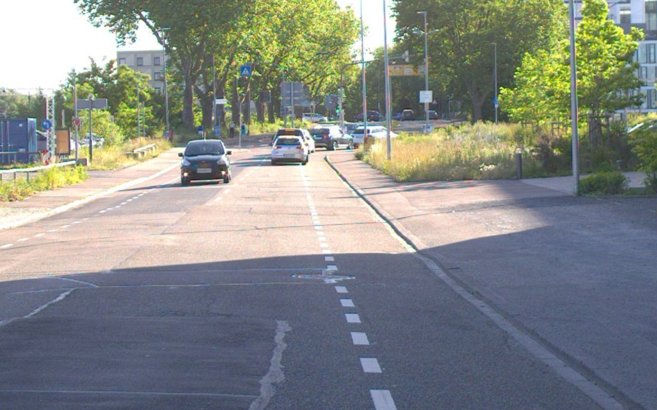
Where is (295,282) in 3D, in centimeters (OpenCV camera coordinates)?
(-39, 91, 2285)

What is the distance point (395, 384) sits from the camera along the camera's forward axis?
1292cm

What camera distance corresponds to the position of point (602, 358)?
14.8m

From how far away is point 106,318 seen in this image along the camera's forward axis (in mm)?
17222

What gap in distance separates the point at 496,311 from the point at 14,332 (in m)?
6.08

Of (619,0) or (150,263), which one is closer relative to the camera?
(150,263)

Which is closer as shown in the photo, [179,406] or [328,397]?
[179,406]

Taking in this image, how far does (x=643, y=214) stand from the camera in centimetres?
3882

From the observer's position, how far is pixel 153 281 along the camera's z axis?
73.7ft

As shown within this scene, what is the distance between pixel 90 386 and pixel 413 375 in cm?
249

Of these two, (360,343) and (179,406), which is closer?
(179,406)

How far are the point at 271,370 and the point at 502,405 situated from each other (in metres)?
1.97

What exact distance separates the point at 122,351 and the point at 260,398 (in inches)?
104

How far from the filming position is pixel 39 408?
11040 millimetres

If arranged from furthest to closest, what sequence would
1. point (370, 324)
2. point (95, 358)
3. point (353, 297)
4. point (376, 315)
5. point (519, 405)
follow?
1. point (353, 297)
2. point (376, 315)
3. point (370, 324)
4. point (95, 358)
5. point (519, 405)

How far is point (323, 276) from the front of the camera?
80.0ft

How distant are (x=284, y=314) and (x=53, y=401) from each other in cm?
713

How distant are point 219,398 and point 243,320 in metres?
5.90

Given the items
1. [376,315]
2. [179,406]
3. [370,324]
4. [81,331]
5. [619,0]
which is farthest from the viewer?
[619,0]

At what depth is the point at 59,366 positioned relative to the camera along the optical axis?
13.2m

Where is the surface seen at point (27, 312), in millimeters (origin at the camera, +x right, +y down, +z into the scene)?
(-2777, 988, 17914)

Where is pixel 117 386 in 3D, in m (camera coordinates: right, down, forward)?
(-1.31, 1.12, 12.07)

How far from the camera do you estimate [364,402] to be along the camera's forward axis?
11.9 metres
